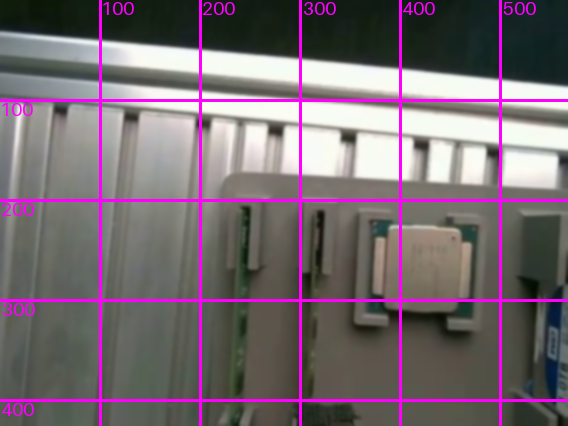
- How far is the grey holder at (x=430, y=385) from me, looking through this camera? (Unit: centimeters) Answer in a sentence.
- Measured from the camera, the grey holder at (x=430, y=385) is 26.1 centimeters away.
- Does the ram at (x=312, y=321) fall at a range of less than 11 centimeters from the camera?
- no
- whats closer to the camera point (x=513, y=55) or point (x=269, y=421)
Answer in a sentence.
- Of the two, point (x=513, y=55) and point (x=269, y=421), the one nearest the camera is point (x=269, y=421).
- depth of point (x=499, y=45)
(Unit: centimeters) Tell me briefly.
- Measured from the camera, point (x=499, y=45) is 110.7 centimeters away.
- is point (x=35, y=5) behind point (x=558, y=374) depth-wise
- yes
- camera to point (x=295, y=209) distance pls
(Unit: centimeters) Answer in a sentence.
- The distance from the camera to point (x=295, y=209) comes out to 26.8 centimeters.
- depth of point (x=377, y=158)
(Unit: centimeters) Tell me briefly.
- The distance from the camera to point (x=377, y=158) is 27.3 centimeters.
